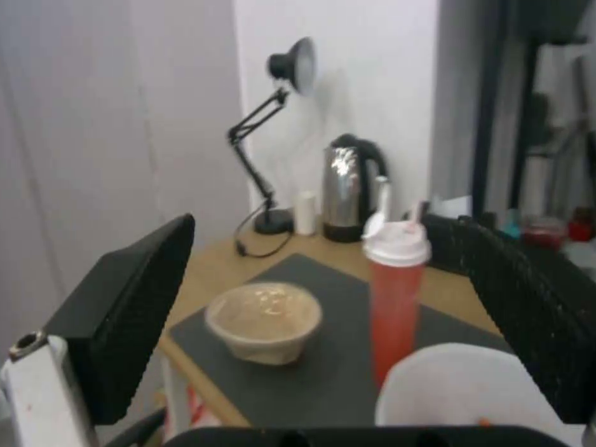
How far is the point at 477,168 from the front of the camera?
0.883 metres

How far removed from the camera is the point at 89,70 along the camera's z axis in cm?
110.0

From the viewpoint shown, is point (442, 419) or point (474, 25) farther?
point (474, 25)

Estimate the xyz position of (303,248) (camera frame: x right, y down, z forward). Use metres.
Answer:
(0.015, 0.056, 0.925)

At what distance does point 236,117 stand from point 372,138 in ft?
2.199

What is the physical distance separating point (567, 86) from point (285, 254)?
95.49 inches

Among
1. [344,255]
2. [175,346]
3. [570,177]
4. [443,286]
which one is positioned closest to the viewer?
[175,346]

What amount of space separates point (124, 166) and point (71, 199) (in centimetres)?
20.5

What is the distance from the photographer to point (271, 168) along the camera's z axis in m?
1.331

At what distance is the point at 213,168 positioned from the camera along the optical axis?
137.6 cm

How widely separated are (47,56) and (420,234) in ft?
4.136

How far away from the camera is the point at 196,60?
125.2 centimetres

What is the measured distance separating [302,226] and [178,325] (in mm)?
460

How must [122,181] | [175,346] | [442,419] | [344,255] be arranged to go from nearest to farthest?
[442,419] → [175,346] → [344,255] → [122,181]

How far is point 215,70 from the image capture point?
1290mm

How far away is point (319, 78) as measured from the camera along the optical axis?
3.446 feet

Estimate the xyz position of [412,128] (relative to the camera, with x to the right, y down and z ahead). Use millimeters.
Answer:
(320, -201, 866)

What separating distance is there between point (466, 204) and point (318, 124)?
0.534 meters

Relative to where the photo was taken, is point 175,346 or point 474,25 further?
point 474,25

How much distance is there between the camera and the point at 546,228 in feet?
3.842

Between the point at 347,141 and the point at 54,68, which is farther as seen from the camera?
the point at 54,68

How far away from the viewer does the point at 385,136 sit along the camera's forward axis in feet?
3.050

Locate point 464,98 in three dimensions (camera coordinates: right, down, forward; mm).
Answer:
(484, -273, 896)
